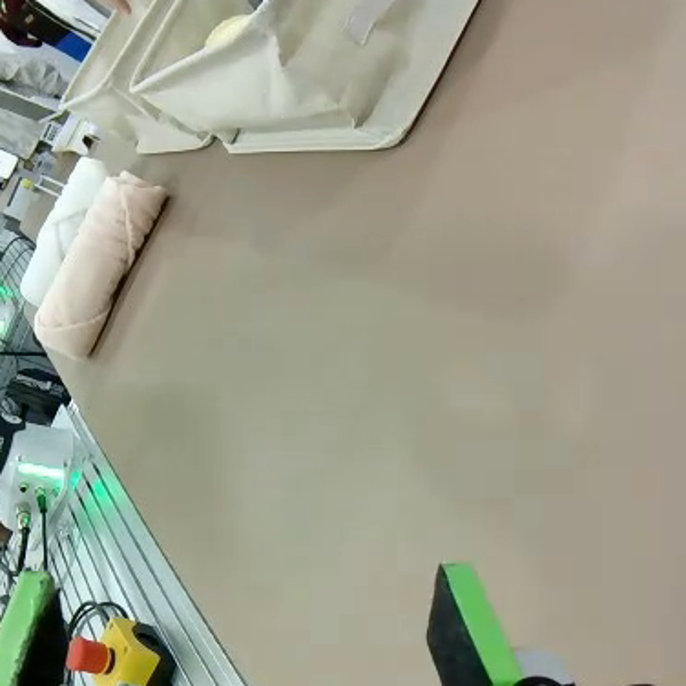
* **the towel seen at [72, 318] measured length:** 0.216 meters.
